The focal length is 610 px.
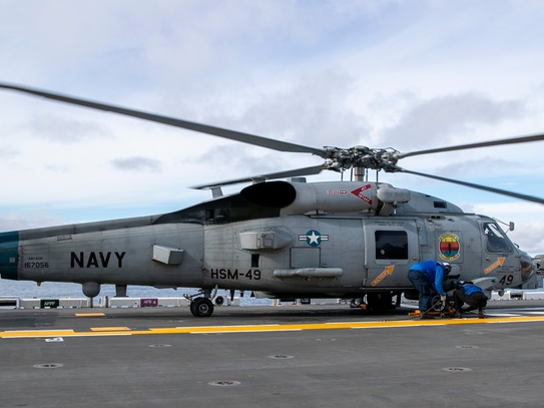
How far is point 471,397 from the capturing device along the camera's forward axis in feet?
20.6

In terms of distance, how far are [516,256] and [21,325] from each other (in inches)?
565

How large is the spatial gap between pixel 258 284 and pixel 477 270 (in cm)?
668

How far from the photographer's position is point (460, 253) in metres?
18.1

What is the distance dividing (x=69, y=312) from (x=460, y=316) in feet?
39.6

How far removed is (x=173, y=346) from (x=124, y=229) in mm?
6846

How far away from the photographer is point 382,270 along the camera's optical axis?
17426mm

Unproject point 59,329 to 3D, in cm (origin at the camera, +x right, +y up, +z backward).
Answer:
(-459, -271, -1300)

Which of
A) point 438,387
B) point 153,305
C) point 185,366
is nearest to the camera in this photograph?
point 438,387

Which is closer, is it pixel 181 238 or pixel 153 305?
pixel 181 238

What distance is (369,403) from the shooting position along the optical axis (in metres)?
6.00

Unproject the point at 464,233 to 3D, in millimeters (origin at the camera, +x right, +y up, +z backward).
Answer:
(5815, -892, -18301)

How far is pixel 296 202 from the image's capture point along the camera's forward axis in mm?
17066

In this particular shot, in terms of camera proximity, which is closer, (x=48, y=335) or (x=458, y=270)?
(x=48, y=335)

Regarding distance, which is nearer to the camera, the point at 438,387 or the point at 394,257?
the point at 438,387

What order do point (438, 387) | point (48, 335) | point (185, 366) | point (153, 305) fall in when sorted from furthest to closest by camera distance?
point (153, 305) → point (48, 335) → point (185, 366) → point (438, 387)

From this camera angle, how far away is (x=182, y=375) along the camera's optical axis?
7.55 meters

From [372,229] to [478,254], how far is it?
138 inches

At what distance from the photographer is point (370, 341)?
11.2 metres

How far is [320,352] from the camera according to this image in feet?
32.1

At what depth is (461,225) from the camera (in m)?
18.5

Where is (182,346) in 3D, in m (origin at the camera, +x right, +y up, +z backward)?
(-1.54, -2.46, -10.37)

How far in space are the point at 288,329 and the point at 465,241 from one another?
24.1ft
